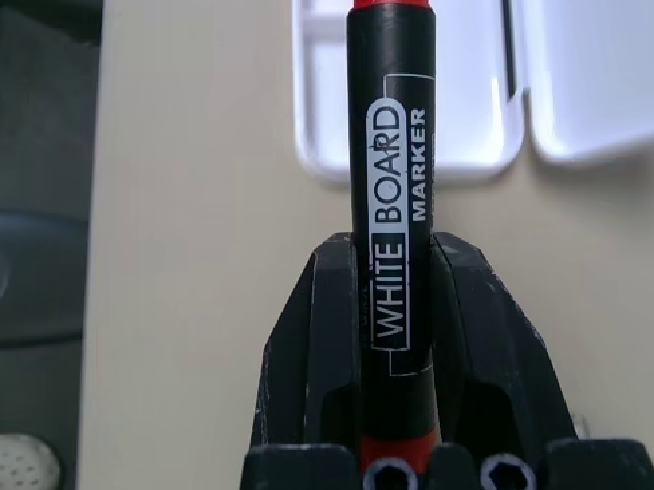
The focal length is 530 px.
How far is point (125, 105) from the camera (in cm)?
20.5
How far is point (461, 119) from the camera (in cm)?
21.5
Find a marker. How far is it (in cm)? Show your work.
Position in the image: (390, 19)
Edges: (354, 227), (430, 227)
Size in pixels = 430 − 354 = 76 px
True size ≈ 1.5 cm
Depth = focal length × true size / size in pixels = 530 × 1.5 / 76 = 10.5 cm
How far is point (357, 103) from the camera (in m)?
0.103
